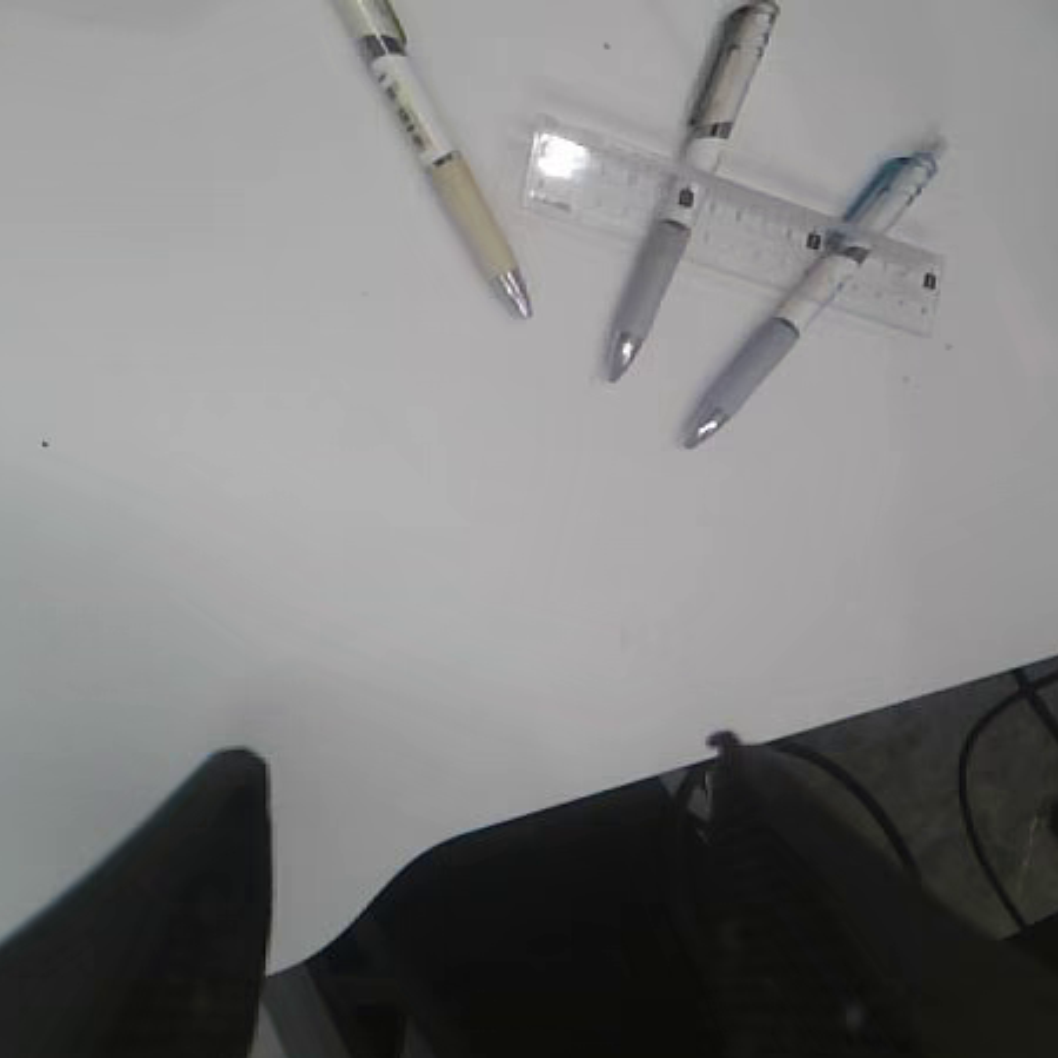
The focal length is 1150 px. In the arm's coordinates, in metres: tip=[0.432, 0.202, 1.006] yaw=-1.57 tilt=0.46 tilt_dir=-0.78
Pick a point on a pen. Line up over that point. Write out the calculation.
Pen: pixel (410, 92)
Where the gripper would land: (220, 593)
Offset right in the image ~ 0.055 m
Offset up in the image ~ 0.150 m
Image right, in the arm's axes = (cos(yaw), sin(yaw)) = (cos(-1.57), sin(-1.57)) = (0.001, -1.000)
Image up, in the arm's axes = (-sin(yaw), cos(yaw)) = (1.000, 0.001)
Move = offset right * image right + offset up * image up = 0.055 * (0.001, -1.000) + 0.150 * (1.000, 0.001) = (0.150, -0.055) m
Goal = tip + move = (0.432, 0.202) + (0.150, -0.055) = (0.582, 0.147) m
Distance to move = sqrt(0.150**2 + (-0.055)**2) = 0.160 m
Lined up already (within 0.02 m)? 0.160 >= 0.02, so no
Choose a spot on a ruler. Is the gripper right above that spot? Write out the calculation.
Ruler: pixel (588, 182)
Where the gripper would land: (220, 593)
Offset right in the image ~ 0.118 m
Offset up in the image ~ 0.131 m
Image right, in the arm's axes = (cos(yaw), sin(yaw)) = (cos(-1.57), sin(-1.57)) = (0.001, -1.000)
Image up, in the arm's axes = (-sin(yaw), cos(yaw)) = (1.000, 0.001)
Move = offset right * image right + offset up * image up = 0.118 * (0.001, -1.000) + 0.131 * (1.000, 0.001) = (0.131, -0.118) m
Goal = tip + move = (0.432, 0.202) + (0.131, -0.118) = (0.563, 0.084) m
Distance to move = sqrt(0.131**2 + (-0.118)**2) = 0.176 m
Lined up (within 0.02 m)? 0.176 >= 0.02, so no
